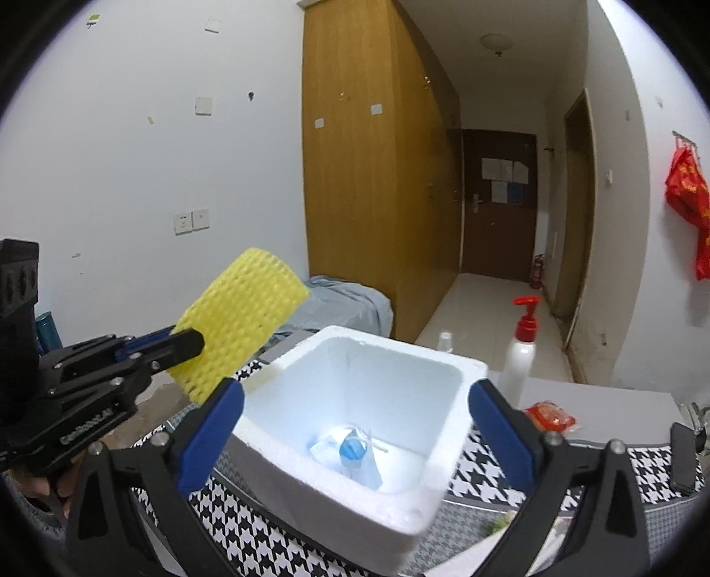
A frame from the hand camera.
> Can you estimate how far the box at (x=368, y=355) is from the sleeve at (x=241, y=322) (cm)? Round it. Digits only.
16
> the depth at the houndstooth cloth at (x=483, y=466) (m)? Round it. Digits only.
0.27
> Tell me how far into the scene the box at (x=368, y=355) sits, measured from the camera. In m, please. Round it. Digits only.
0.29
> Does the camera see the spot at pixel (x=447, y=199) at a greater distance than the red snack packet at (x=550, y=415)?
Yes.
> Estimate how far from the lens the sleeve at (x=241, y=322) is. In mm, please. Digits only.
164
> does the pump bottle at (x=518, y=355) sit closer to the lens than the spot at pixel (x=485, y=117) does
Yes.
